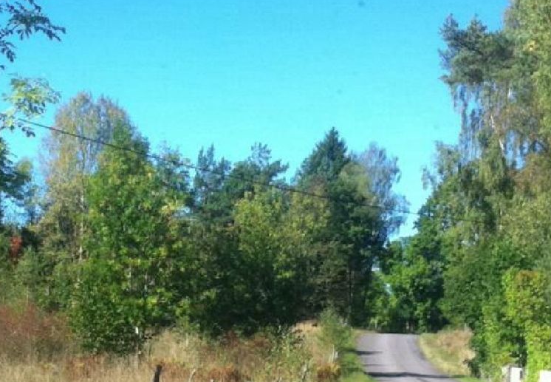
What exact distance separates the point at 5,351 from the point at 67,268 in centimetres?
802

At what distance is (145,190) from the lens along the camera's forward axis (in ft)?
91.1

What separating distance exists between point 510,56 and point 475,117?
19.7ft

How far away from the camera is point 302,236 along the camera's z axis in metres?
53.5

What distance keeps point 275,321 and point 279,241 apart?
15.5ft

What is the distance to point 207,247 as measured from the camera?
34.9m

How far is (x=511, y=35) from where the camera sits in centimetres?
4116

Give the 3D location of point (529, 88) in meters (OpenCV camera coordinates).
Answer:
(10.97, -4.42, 42.67)

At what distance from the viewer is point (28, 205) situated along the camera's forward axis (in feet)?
175

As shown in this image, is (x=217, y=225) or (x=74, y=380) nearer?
(x=74, y=380)

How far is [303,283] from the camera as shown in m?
40.6

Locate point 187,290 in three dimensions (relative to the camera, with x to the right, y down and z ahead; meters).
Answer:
(-2.64, 3.01, 28.52)

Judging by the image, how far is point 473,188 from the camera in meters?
47.7

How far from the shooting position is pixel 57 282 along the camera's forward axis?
33.9 m

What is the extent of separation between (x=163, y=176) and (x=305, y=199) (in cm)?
3858

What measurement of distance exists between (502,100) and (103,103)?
2173 centimetres

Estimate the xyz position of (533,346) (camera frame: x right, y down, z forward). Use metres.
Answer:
(10.92, 6.63, 41.02)

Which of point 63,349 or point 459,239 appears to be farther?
point 459,239

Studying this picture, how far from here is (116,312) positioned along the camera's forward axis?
26318 millimetres

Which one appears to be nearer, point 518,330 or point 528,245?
point 528,245

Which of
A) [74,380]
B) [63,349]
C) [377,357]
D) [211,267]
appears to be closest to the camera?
[74,380]

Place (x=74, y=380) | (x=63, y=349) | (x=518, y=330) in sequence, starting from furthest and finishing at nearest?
(x=518, y=330) → (x=63, y=349) → (x=74, y=380)

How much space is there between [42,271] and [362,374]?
1544 cm
